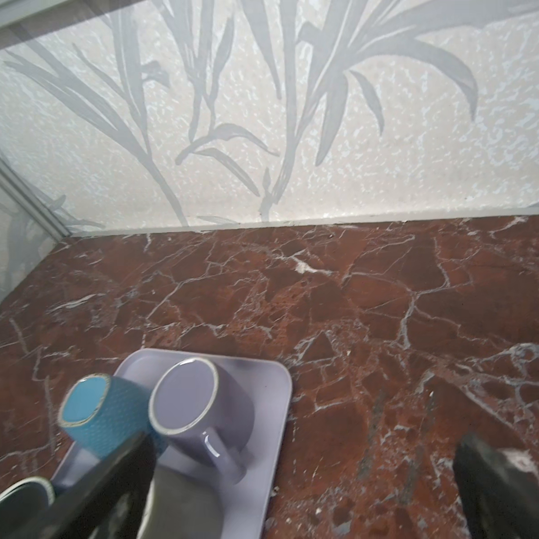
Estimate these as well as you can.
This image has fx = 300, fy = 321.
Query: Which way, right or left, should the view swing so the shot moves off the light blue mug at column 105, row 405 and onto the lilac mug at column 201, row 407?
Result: right
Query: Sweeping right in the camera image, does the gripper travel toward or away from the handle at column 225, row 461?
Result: away from
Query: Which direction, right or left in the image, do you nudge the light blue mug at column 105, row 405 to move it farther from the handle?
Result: left
